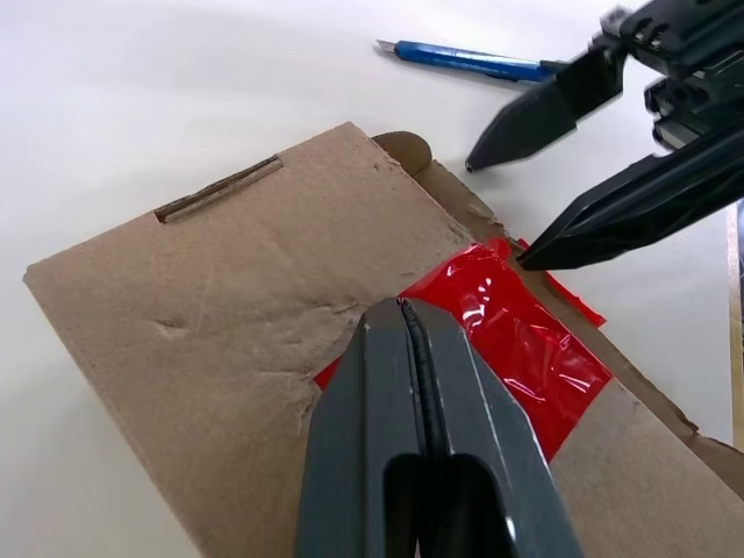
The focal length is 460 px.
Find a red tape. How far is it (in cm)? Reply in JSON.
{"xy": [513, 337], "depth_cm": 10.7}
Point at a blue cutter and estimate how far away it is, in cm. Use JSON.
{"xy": [465, 58], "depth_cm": 22.2}
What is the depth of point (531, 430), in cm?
6.1
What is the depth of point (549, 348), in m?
0.107
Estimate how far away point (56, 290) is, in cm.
9.5
